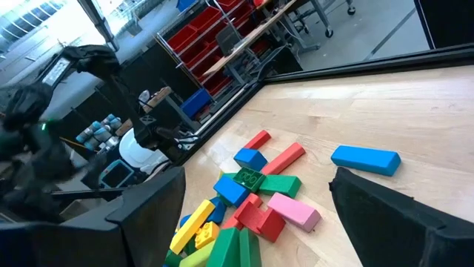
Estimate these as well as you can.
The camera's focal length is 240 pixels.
Input: Would you disagree or agree with calling it a mistake to say the long red block at x=274, y=167 is right of the gripper from the camera's view?
A: agree B: disagree
Output: B: disagree
Input: Horizontally in the camera view, the space between the blue block at x=372, y=160 and the long red block at x=274, y=167 lies on which side of the blue block at x=372, y=160, right or left?
A: left B: right
Output: A: left
Input: If I poke the right side of the green block at x=282, y=184, as seen in the image, does it move closer to the blue block at x=372, y=160?
A: yes B: no
Output: B: no
